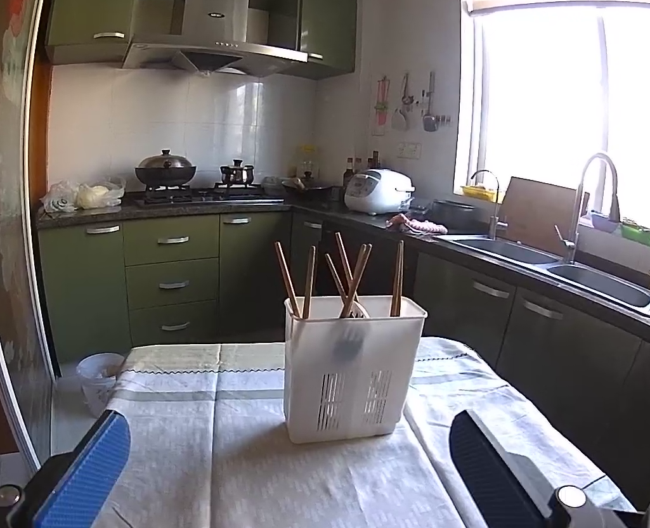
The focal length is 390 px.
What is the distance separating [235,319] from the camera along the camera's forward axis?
6.705 feet

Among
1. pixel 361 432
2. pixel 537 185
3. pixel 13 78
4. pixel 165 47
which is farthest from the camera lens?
pixel 165 47

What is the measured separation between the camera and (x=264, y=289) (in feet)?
6.85

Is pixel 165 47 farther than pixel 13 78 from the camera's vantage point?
Yes

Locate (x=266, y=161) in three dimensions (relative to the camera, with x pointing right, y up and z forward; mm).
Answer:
(-373, 670, 2473)

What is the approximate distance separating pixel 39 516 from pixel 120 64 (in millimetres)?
2393

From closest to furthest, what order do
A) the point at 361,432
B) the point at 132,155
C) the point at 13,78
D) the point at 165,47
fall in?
the point at 361,432, the point at 13,78, the point at 165,47, the point at 132,155

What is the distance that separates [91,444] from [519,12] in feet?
7.14

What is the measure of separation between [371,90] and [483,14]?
86.1cm

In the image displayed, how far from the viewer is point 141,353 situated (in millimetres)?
566

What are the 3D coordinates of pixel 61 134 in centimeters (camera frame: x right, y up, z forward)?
(-142.6, 77.3, 172.8)

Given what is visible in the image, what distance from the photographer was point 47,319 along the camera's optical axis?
1492 millimetres

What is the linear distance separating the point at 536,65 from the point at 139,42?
1.84 metres

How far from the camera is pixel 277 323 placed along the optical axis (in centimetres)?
221.0

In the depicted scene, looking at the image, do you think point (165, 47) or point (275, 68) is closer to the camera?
point (165, 47)

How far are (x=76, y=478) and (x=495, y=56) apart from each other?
2155 mm

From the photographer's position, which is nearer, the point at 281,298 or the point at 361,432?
the point at 361,432

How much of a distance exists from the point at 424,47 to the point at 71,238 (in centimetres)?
201.2

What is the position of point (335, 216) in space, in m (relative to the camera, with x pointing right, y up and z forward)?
(0.049, 0.210, 1.721)

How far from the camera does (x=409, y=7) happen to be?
6.195 ft

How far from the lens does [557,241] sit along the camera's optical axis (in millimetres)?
1316

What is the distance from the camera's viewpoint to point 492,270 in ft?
3.58

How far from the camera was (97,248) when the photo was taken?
1.53 meters
